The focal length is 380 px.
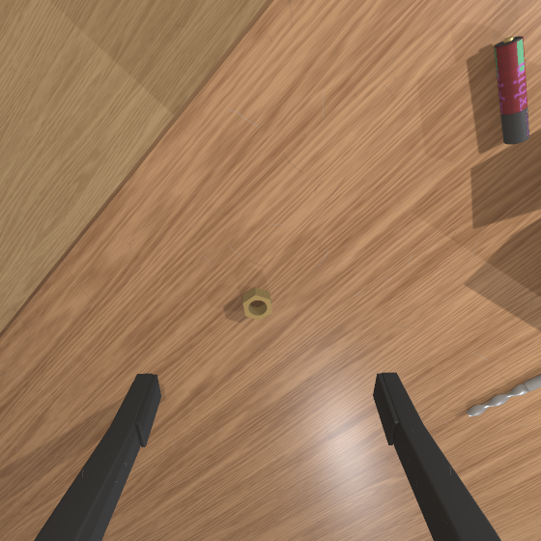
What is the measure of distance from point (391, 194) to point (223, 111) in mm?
94

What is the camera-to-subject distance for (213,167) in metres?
0.18

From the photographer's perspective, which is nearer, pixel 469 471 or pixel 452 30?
pixel 452 30

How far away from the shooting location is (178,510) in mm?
337

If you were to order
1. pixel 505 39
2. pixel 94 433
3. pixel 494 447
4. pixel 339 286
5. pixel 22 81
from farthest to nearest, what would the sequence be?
pixel 22 81 > pixel 494 447 > pixel 94 433 > pixel 339 286 > pixel 505 39

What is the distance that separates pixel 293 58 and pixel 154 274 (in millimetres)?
131

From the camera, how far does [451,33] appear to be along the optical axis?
161 millimetres

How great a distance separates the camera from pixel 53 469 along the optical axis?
0.977 feet

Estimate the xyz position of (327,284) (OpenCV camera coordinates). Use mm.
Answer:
(34, 8, 223)

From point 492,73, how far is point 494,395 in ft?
0.73

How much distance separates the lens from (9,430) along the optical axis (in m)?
0.27

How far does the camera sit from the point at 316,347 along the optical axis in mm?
247

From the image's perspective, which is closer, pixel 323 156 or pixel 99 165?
pixel 323 156

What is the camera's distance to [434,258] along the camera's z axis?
21.8cm

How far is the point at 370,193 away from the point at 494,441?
0.822 ft

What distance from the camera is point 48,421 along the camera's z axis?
270 mm

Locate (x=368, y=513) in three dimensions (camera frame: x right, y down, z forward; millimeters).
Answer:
(93, 230, 356)
